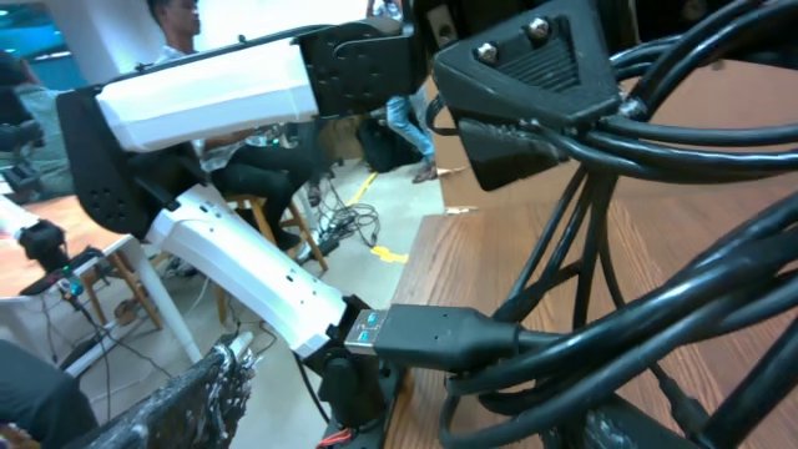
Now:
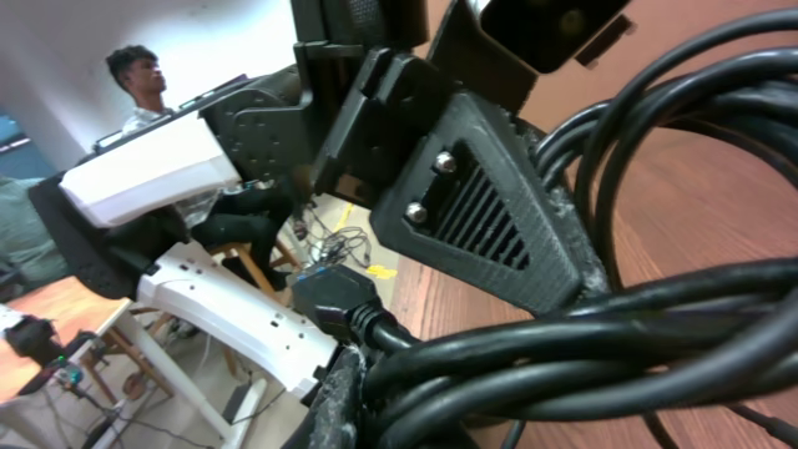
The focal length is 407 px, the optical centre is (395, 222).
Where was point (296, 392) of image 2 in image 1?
[301, 349]
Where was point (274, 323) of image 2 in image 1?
[289, 277]
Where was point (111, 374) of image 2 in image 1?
[106, 296]
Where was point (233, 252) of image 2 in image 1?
[246, 204]
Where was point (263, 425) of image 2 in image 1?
hidden
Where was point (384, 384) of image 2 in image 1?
on the gripper
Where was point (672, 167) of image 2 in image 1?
[708, 210]
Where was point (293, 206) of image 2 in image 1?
[312, 172]
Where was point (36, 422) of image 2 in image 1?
[29, 325]
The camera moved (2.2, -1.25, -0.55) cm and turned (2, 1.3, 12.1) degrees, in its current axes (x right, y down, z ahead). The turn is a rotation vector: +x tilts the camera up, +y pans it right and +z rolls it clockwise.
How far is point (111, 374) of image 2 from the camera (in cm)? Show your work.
Same point in image 1: (106, 296)
Lens distortion: small
With the camera's turn undone = (106, 296) rotated by (-2, -1.3, -12.1) degrees = (113, 374)
Disparity in x = 113 − 111 = 2 px, too small to triangulate
Estimated depth ≈ 244.7 cm
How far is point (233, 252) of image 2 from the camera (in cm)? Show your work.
Same point in image 1: (246, 204)
Lens distortion: small
With the camera's turn undone = (246, 204) rotated by (-2, -1.3, -12.1) degrees = (236, 251)
Disparity in x = 236 − 233 = 3 px, too small to triangulate
Estimated depth ≈ 186.4 cm
